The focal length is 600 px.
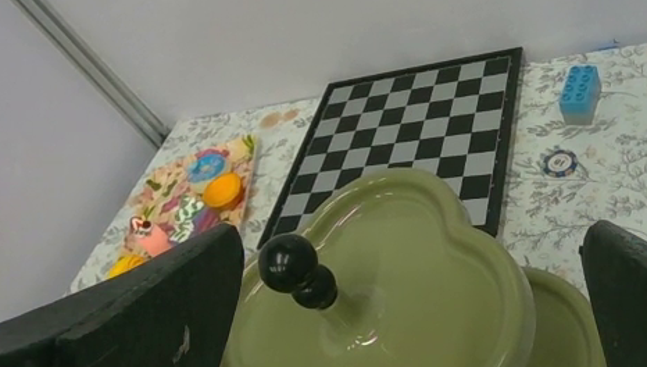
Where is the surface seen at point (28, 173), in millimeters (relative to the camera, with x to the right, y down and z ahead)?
(-443, -17, 989)

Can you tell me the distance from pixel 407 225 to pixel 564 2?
50.8 cm

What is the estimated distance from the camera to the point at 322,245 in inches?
15.66

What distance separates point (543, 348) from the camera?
15.16 inches

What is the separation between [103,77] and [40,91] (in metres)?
0.111

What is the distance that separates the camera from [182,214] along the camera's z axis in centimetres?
88.2

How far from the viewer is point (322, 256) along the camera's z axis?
394 millimetres

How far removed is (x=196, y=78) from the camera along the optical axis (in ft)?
3.455

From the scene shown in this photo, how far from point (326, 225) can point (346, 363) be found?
0.101 meters

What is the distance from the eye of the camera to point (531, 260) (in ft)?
1.950

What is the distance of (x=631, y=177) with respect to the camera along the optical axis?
0.597 meters

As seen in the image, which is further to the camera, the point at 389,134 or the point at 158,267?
the point at 389,134

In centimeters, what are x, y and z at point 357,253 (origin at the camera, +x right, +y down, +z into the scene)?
(2.2, 4.3, 37.5)

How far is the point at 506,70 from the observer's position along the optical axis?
2.556 ft

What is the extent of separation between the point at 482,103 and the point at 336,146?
0.212 meters

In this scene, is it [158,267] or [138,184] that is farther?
[138,184]

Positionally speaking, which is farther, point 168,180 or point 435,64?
point 168,180

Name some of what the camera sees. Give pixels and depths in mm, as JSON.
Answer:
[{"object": "stand", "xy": [404, 349], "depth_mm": 313}]
